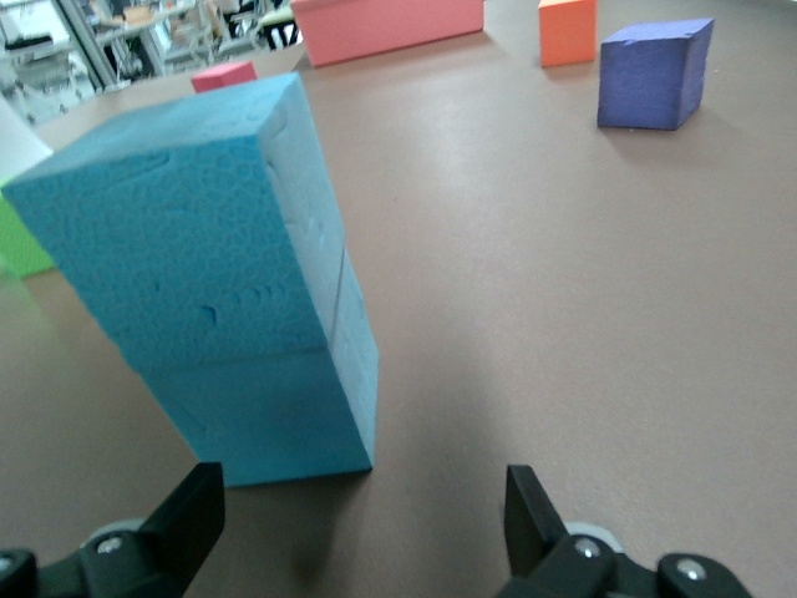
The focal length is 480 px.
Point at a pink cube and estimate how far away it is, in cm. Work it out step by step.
Pixel: (341, 30)
Edge pixels: (301, 33), (470, 33)
Apparent size = 470 − 301 = 169 px
Real size ≈ 28.9 cm
Depth = focal length × real size / apparent size = 480 × 28.9 / 169 = 82.1 cm
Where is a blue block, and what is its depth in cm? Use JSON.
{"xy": [187, 218], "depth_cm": 11.2}
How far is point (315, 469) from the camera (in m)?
0.17
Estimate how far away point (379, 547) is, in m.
0.15
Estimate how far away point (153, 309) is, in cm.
12.9
